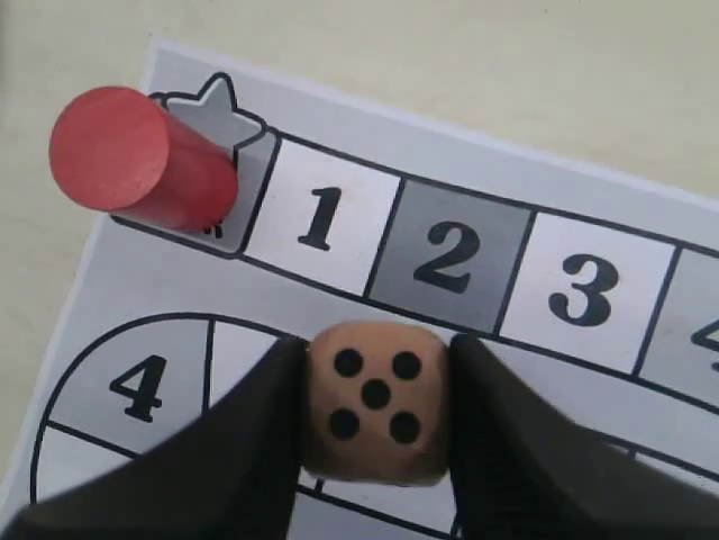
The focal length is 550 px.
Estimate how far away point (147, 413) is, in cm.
19.7
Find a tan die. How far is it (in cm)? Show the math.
Pixel: (376, 396)
Edge pixels: (373, 480), (382, 323)
Apparent size = √((382 − 373)² + (480 − 323)²) = 157 px
Actual size ≈ 3.0 cm
Depth = focal length × actual size ÷ apparent size = 550 × 3.0 ÷ 157 = 10.5 cm
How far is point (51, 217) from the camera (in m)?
0.21
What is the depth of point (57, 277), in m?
0.20
